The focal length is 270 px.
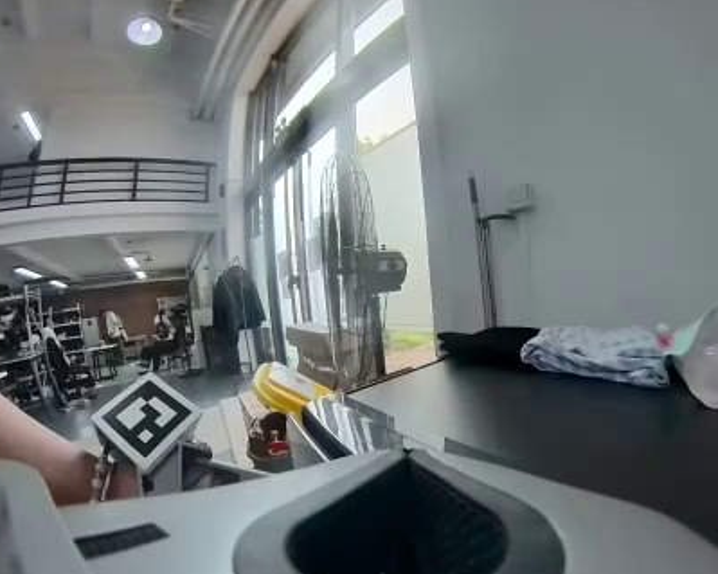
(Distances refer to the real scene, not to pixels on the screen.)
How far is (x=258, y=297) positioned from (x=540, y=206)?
136.45 inches

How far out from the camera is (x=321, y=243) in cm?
251.7

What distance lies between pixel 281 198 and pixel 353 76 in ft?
5.539

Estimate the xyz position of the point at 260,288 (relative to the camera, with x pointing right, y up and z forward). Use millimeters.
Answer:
(-1435, -11, 3935)

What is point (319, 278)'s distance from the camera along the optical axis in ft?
8.463

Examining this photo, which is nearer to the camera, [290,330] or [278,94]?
[290,330]

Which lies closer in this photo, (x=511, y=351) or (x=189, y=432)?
(x=189, y=432)

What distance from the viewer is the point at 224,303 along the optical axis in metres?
3.425

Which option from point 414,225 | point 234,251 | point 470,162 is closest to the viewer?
point 470,162

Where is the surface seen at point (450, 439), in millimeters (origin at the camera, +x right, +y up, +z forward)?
(72, -125, 190)

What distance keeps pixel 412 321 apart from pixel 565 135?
1.251 metres

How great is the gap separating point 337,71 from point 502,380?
273.0cm

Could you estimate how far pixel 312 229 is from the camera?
2.644 metres

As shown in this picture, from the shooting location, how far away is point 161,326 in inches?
210.75

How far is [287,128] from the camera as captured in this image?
287.2cm

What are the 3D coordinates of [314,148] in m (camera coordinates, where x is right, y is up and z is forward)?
(-0.473, 1.381, 2.635)

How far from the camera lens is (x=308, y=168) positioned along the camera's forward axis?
271.4cm

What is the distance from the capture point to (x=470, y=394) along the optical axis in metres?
0.270

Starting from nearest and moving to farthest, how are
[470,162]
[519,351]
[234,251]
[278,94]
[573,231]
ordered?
[519,351] → [573,231] → [470,162] → [278,94] → [234,251]

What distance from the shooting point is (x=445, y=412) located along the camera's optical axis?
240mm

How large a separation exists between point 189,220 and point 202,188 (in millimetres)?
710

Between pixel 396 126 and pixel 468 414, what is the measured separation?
193.8cm

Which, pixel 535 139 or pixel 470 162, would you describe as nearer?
pixel 535 139
